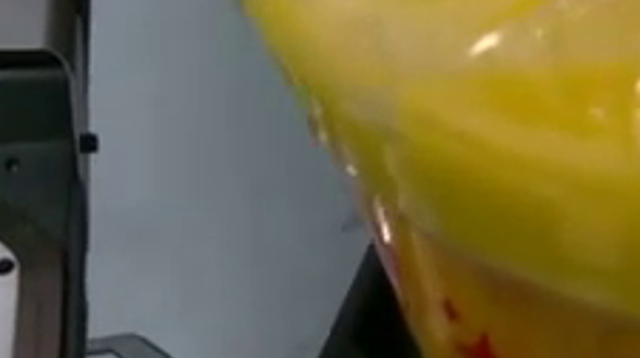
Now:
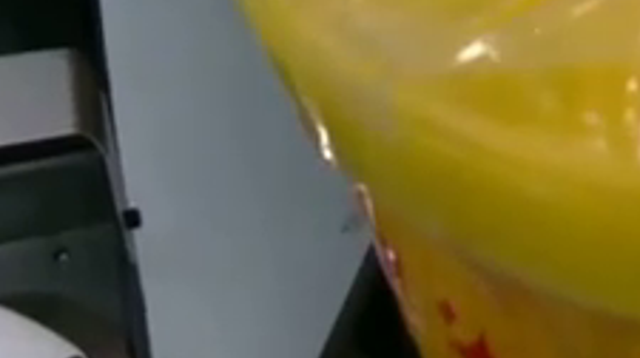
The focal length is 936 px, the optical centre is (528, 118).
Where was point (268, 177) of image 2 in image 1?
[259, 168]
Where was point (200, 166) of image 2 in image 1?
[194, 149]
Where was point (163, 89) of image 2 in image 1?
[169, 70]
